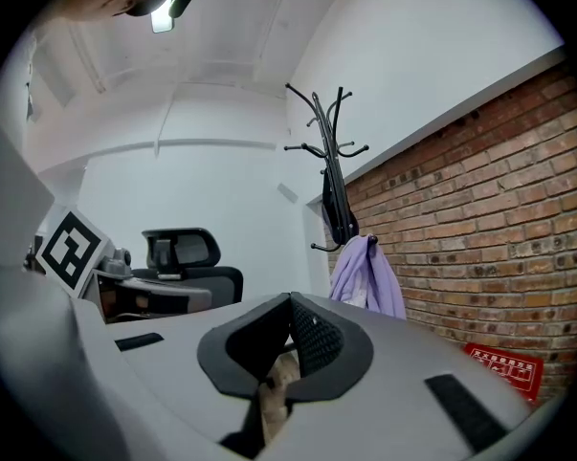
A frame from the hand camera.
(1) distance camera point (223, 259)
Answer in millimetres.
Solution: roughly 1127 mm
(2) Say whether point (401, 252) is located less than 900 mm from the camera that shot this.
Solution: yep
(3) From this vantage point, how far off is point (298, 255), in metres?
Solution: roughly 1.327 m
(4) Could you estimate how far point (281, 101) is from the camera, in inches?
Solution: roughly 59.1 in
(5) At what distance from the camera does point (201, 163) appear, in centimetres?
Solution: roughly 115.2 cm
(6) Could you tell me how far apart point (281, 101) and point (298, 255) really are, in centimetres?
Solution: roughly 194.5 cm
